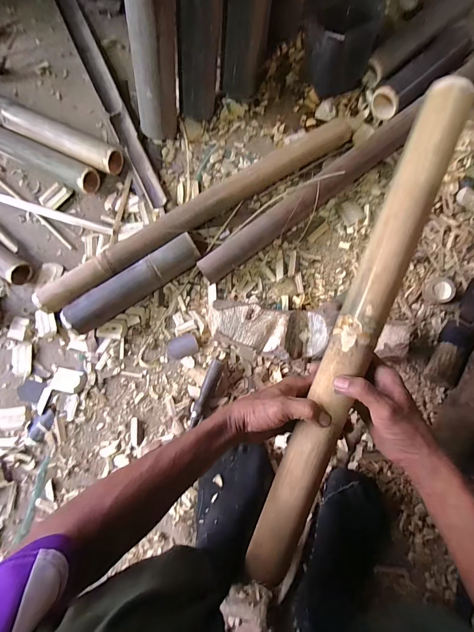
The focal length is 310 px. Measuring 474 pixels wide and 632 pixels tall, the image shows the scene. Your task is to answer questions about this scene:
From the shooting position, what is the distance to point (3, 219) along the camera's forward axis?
26.24 inches

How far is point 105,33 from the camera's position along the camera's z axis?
0.712 meters

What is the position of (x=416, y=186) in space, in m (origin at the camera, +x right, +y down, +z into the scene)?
(0.211, -0.151, 0.363)

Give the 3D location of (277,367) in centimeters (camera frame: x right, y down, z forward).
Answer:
(7.4, 9.3, 56.1)

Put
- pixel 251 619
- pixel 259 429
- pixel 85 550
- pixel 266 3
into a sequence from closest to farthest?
1. pixel 85 550
2. pixel 259 429
3. pixel 251 619
4. pixel 266 3

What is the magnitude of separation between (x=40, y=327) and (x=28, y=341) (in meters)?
0.038

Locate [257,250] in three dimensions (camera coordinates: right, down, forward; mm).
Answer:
(39, -119, 576)

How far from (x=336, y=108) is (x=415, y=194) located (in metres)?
0.389

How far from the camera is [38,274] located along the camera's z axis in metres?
0.629

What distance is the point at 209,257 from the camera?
0.551m

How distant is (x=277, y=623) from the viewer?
47.3cm

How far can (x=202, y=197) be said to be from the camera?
56.8 cm

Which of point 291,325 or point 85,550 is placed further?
point 291,325

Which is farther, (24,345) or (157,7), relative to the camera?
(24,345)

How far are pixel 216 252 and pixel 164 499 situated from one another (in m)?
0.381

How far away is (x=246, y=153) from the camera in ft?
2.110

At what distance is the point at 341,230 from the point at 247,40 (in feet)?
1.215

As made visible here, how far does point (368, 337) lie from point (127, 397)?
43.3 cm

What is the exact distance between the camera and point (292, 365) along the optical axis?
56.3cm

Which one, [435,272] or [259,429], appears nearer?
[259,429]

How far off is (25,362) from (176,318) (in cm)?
30.0

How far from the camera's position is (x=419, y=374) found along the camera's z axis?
1.759 ft

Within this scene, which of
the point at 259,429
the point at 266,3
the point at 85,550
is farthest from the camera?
the point at 266,3
